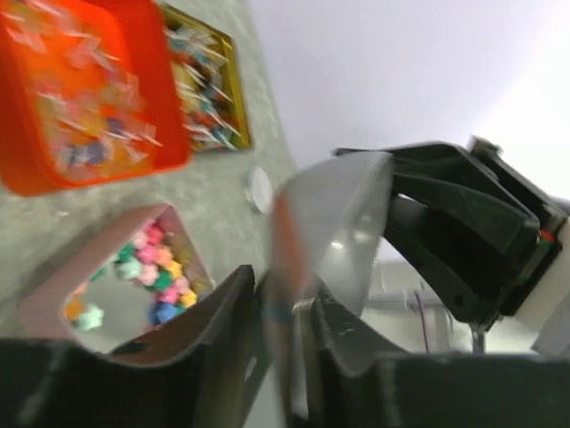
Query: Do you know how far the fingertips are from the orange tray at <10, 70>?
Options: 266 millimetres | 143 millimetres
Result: 266 millimetres
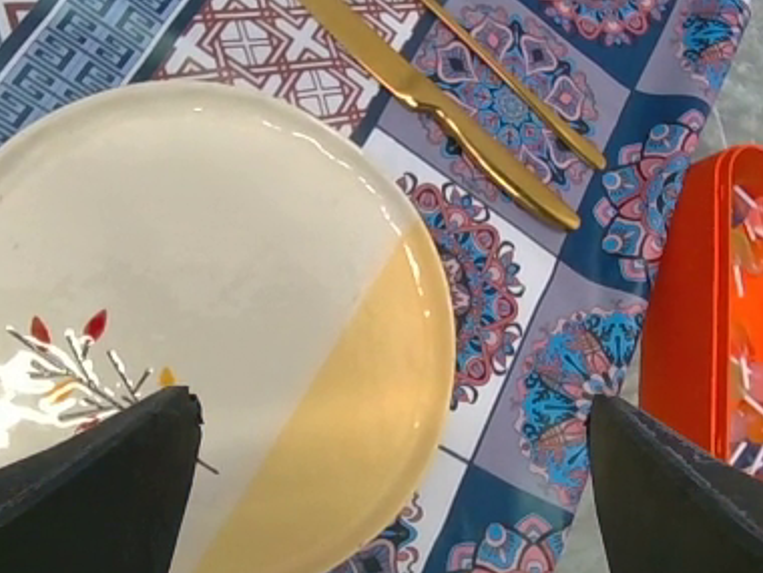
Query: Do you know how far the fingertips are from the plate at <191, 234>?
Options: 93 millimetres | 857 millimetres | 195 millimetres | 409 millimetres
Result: 195 millimetres
